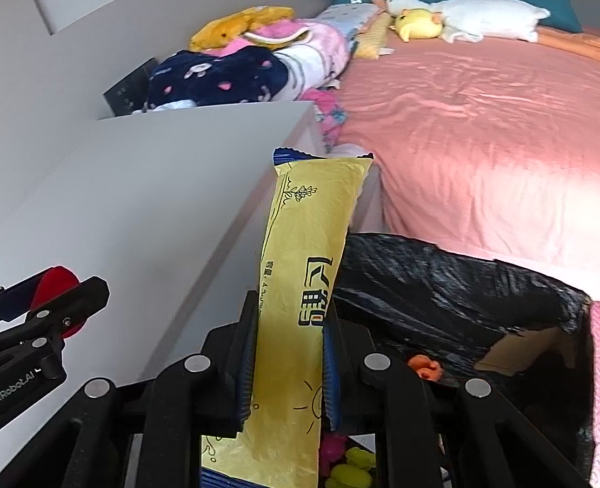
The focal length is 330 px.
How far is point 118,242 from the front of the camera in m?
0.29

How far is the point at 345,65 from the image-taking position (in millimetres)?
929

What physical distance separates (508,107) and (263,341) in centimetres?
93.9

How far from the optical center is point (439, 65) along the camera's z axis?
3.038 feet

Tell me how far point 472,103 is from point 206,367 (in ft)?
3.09

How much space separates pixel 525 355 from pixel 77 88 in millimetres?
872

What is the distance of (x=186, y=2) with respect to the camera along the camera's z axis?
67.3 centimetres

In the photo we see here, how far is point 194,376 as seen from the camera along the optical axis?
7.1 cm

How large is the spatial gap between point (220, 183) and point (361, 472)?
1.232 ft

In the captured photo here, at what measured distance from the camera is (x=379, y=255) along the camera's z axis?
330 millimetres

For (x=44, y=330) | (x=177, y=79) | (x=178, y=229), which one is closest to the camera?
(x=44, y=330)

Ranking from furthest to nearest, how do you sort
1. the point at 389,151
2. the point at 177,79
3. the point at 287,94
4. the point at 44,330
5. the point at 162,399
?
the point at 389,151, the point at 287,94, the point at 177,79, the point at 44,330, the point at 162,399

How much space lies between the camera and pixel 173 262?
25.7cm

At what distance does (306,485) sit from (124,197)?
34.7 cm

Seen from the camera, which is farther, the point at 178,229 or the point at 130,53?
the point at 130,53

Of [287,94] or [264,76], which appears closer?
[264,76]

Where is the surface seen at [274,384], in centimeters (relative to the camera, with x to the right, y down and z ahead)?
(-0.8, 4.6, 10.0)

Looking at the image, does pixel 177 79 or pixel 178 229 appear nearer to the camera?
pixel 178 229

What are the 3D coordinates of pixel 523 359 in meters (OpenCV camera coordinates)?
(0.283, 0.152, 0.334)

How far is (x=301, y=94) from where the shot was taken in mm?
730

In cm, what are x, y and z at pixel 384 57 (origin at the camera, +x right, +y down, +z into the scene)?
(30.9, -66.5, 103.1)

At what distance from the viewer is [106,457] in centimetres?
4.8

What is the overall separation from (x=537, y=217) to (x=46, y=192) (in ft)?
3.27
